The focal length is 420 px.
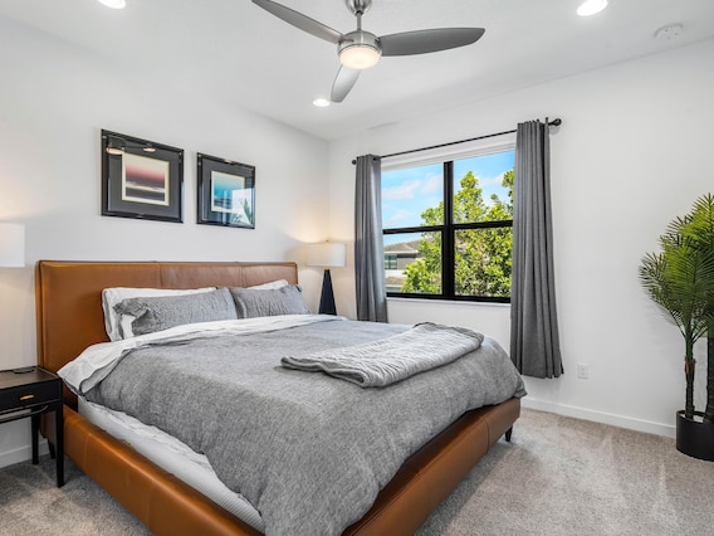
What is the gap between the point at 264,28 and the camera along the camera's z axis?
8.51 ft

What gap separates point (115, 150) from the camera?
9.62 ft

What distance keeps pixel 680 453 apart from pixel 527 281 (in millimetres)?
1426

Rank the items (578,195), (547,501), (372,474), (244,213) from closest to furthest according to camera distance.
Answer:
(372,474), (547,501), (578,195), (244,213)

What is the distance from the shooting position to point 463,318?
3917mm

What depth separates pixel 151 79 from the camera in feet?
10.4

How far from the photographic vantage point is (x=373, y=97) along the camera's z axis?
3675mm

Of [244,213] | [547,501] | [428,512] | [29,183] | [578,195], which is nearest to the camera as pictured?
[428,512]

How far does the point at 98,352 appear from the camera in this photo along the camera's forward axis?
2245 millimetres

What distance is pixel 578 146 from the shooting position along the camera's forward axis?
10.9 ft

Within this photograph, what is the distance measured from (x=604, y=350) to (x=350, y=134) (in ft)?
10.6

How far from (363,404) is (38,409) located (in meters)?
1.89

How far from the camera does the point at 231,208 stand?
12.5 ft

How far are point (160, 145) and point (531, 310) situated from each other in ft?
10.5

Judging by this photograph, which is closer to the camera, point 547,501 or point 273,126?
point 547,501

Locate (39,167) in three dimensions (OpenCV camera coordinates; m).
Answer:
(-2.02, -0.63, 2.58)

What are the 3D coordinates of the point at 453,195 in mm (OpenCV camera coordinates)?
(932, -704, 4093)

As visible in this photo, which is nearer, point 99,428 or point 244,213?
point 99,428

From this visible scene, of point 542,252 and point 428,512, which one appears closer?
point 428,512

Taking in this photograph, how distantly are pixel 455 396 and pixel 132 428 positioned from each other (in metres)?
1.52

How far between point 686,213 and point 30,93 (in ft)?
14.4

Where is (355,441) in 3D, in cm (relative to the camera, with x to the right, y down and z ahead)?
(-1, 57, 137)

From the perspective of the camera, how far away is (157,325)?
2574 millimetres
